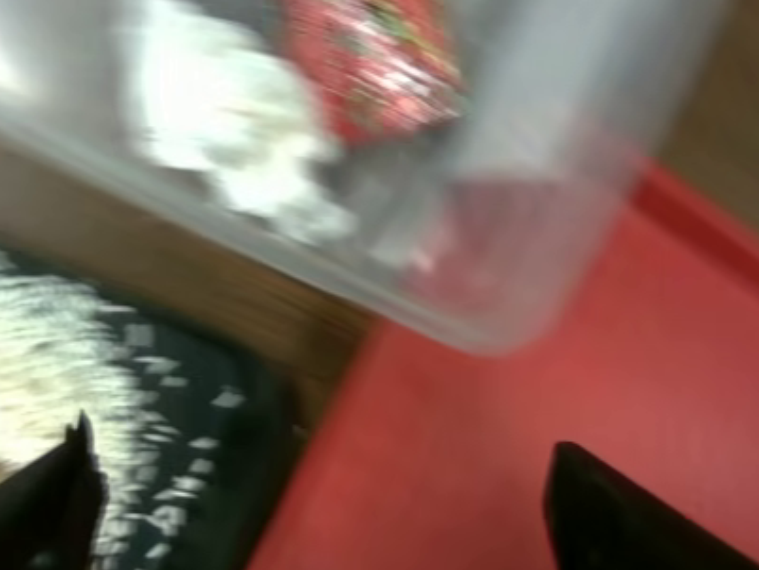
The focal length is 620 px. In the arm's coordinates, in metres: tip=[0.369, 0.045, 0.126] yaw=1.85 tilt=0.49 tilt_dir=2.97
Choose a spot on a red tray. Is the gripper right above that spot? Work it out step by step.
Red tray: at (741, 393)
Where the gripper would land: (239, 340)
Offset right in the picture ≈ 0.231 m
Offset up in the picture ≈ -0.032 m
Picture right, in the arm's axes = (cos(yaw), sin(yaw)) = (cos(1.85), sin(1.85)) = (-0.276, 0.961)
Picture up, in the arm's axes = (-sin(yaw), cos(yaw)) = (-0.961, -0.276)
Move = offset right × picture right + offset up × picture up = 0.231 × (-0.276, 0.961) + (-0.032) × (-0.961, -0.276) = (-0.033, 0.231) m
New position = tip + move = (0.369, 0.045) + (-0.033, 0.231) = (0.336, 0.276) m
Distance to move = √((-0.033)² + 0.231²) = 0.233 m
Lined up (within 0.02 m)? 0.233 ≥ 0.02, so no
